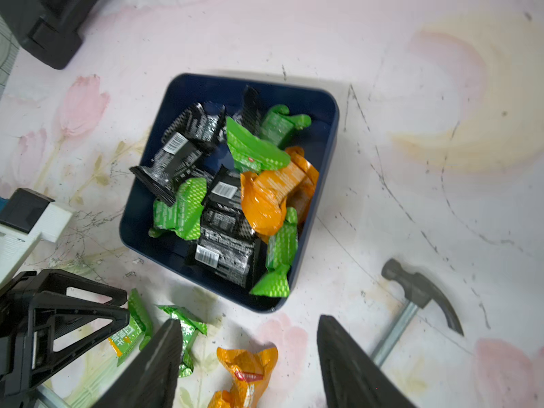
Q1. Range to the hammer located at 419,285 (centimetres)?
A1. approximately 20.5 centimetres

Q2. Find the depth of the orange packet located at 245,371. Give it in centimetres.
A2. approximately 20.9 centimetres

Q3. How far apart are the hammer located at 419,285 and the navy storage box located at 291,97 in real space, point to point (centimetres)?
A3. approximately 19.0 centimetres

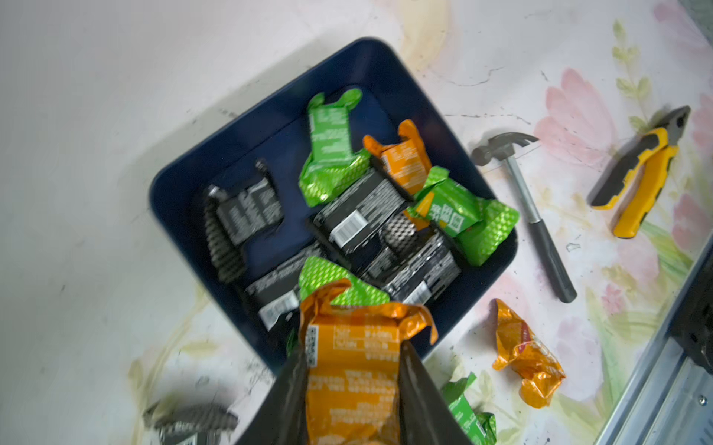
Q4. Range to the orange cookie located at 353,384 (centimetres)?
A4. approximately 7.9 centimetres

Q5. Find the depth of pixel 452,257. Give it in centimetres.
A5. approximately 19.9 centimetres

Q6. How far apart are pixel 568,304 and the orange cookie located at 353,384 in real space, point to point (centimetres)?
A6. approximately 28.4 centimetres

